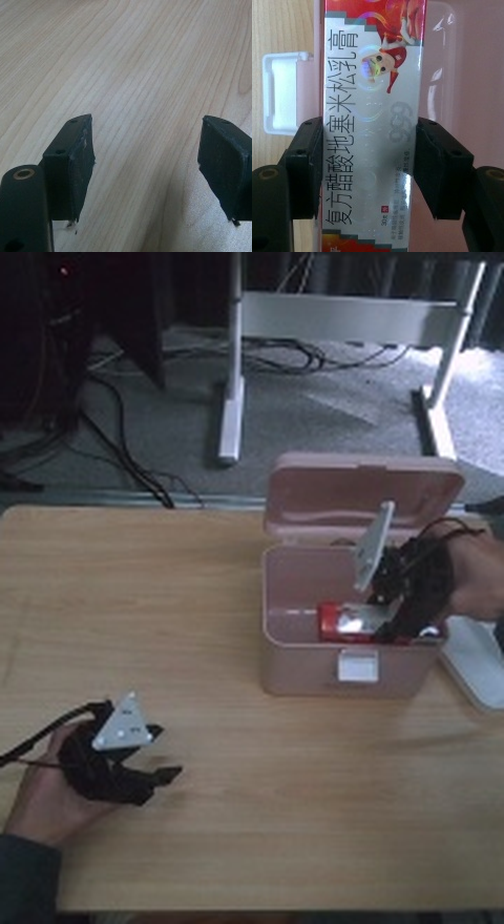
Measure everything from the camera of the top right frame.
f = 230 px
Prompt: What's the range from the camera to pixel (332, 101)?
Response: 8.8cm

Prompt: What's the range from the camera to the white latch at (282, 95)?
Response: 12.0cm

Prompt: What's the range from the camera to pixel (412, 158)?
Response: 9.4cm

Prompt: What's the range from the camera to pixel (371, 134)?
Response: 9.2cm

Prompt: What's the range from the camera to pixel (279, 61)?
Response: 11.8cm

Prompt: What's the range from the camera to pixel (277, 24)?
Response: 21.2cm

